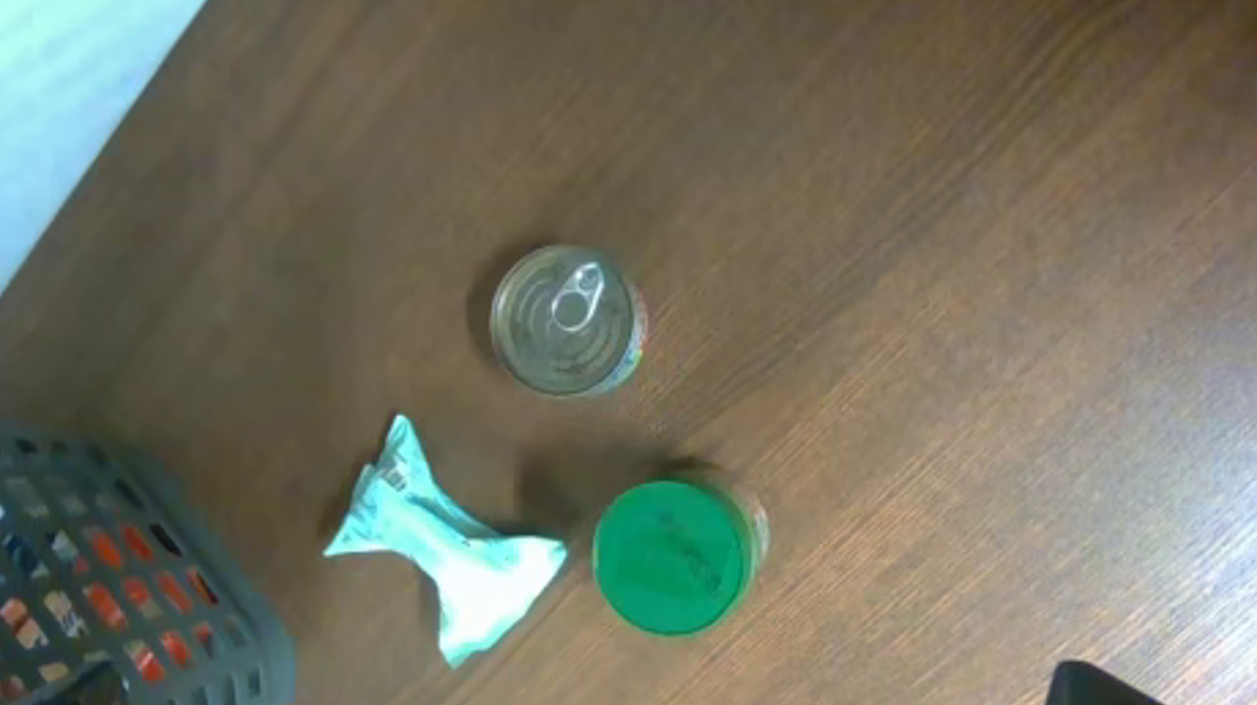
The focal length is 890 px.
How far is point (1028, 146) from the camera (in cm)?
40.9
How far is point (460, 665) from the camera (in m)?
0.492
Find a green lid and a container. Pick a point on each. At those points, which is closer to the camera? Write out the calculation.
Green lid: at (670, 534), depth ≈ 37.2 cm
Container: at (567, 304), depth ≈ 44.2 cm
Comparison: 37.2 < 44.2
Answer: green lid
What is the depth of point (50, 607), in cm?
40.2
